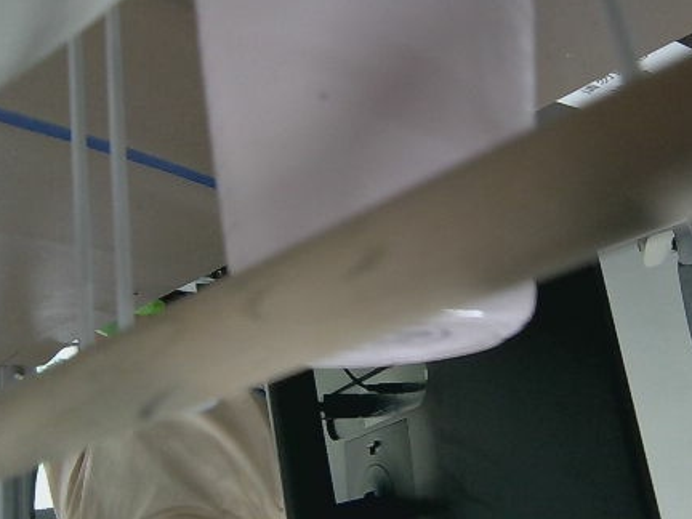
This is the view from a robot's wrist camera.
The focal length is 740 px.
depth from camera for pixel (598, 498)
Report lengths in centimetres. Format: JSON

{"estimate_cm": 41.2}

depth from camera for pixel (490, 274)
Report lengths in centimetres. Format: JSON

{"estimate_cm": 6.6}

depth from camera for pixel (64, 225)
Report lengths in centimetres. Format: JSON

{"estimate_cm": 44.7}

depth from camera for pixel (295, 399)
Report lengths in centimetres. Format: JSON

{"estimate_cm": 60.6}

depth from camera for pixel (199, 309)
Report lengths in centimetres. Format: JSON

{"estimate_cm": 8.5}

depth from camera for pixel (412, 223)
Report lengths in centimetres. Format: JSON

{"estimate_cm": 6.8}

